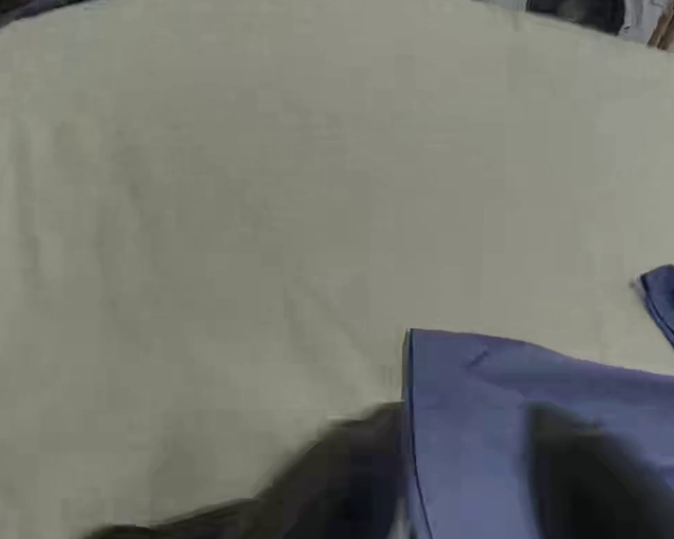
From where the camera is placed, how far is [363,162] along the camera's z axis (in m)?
0.31

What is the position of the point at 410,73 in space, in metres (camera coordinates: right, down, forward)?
(0.072, -0.219, 0.403)

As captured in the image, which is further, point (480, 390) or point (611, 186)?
point (611, 186)

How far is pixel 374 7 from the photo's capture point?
0.53 m

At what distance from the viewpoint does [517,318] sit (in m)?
0.23

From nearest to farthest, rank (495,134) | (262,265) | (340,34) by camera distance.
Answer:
(262,265) → (495,134) → (340,34)

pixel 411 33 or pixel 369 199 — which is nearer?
pixel 369 199

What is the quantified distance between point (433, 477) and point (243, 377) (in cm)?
11.8

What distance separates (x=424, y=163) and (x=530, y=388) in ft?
0.69

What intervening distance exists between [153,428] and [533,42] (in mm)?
665

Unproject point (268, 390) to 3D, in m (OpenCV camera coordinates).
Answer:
(-0.039, 0.065, 0.212)

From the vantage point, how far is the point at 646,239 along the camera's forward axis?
26.5 centimetres

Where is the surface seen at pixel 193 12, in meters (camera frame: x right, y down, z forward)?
(-0.244, -0.364, 0.499)

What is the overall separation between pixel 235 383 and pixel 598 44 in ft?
2.55

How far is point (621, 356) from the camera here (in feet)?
0.69

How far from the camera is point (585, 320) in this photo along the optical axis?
0.750 ft

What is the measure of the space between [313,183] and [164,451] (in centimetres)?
20.6

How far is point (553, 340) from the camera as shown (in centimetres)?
22.2

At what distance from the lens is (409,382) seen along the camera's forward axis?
195 mm

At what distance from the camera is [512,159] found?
32.0 cm

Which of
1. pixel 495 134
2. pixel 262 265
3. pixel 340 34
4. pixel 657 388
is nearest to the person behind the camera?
pixel 657 388

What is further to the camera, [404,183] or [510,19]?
[510,19]

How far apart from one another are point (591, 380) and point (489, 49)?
479 millimetres
